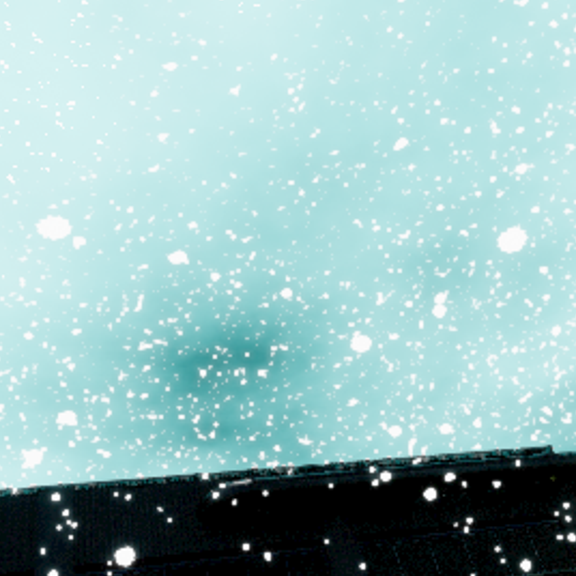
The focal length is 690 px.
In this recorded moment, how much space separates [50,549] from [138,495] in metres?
2.81

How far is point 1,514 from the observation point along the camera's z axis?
18.8 m

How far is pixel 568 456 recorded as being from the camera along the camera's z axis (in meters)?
22.8

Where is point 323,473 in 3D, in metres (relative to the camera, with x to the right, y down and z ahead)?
(1.02, 5.66, 20.47)

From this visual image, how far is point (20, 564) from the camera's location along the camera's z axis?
1805 centimetres

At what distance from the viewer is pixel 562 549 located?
72.2 ft

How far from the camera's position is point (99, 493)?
19.9 metres

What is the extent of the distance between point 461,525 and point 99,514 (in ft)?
36.1

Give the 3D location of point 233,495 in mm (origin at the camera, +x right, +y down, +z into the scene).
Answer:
(-1575, 5985, 19407)

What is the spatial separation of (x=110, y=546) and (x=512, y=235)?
18.6 metres

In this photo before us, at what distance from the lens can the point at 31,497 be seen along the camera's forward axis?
19334 mm

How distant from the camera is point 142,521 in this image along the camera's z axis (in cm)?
1956

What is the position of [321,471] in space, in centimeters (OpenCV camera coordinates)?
(101, 592, 2168)

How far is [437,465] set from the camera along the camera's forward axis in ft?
70.5

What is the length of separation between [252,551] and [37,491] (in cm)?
634

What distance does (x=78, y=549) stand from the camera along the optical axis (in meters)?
18.7
